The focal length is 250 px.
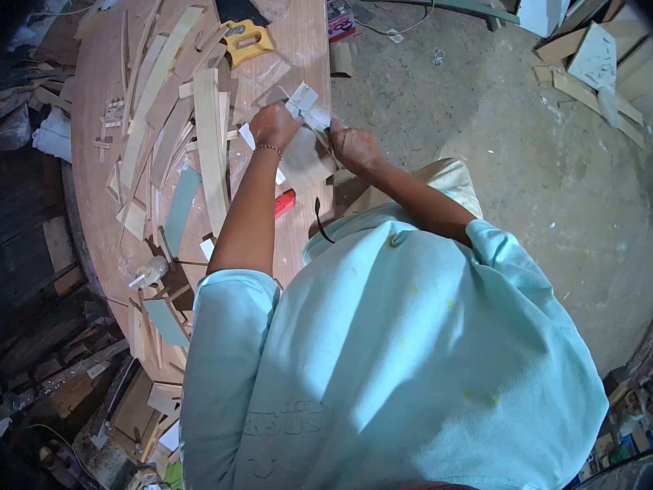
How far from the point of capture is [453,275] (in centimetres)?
20.1

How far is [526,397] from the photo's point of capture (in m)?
0.094

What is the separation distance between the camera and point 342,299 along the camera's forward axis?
0.207 metres

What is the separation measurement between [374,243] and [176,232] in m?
0.603

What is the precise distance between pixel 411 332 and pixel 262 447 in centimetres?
13.5

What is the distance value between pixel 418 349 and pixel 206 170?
0.520 metres

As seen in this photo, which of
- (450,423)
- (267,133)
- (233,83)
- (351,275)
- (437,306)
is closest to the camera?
(450,423)

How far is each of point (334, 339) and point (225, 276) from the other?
0.113 meters

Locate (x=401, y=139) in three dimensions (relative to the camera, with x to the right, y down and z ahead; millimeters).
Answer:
(353, -508, 1089)

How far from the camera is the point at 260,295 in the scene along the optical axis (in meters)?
0.222

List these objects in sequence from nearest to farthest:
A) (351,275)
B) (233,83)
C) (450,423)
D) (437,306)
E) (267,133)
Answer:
(450,423), (437,306), (351,275), (267,133), (233,83)

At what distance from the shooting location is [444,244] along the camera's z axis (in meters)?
0.233

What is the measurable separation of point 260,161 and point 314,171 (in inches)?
5.87

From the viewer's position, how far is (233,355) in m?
0.167

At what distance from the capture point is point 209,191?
0.516 m

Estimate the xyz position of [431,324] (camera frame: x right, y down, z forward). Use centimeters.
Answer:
(8.3, 6.2, 17.9)

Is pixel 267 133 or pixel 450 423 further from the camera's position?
pixel 267 133

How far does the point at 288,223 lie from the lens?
0.546 m

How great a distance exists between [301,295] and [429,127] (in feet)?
3.733

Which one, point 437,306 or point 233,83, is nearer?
point 437,306

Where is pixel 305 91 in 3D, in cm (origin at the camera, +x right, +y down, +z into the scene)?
(-3.4, -24.2, 34.3)

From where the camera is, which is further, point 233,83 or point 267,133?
point 233,83

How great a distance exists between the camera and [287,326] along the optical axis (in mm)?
199
